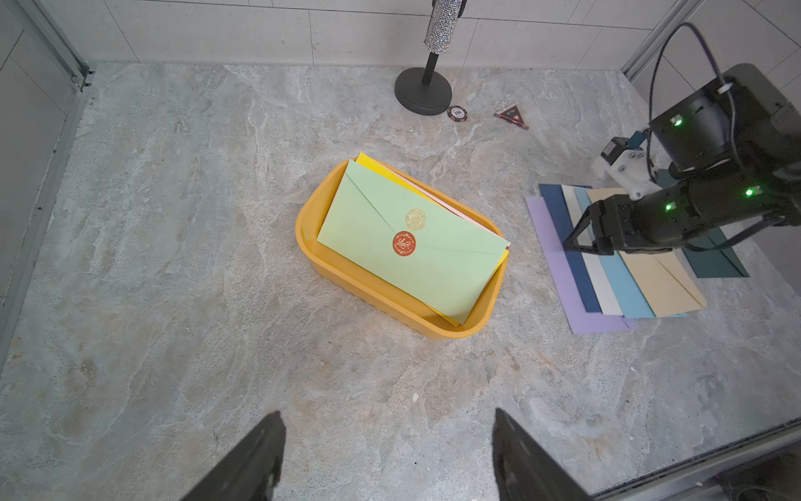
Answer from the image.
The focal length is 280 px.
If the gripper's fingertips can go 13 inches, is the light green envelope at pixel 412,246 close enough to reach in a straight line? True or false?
True
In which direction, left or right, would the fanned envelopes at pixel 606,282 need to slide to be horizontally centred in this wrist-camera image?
Left
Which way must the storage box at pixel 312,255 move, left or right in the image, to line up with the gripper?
Right
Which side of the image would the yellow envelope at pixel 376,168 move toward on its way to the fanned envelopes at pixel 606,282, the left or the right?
Right
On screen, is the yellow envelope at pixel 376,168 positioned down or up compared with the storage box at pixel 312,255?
Up
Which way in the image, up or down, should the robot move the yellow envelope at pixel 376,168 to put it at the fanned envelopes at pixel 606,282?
Down
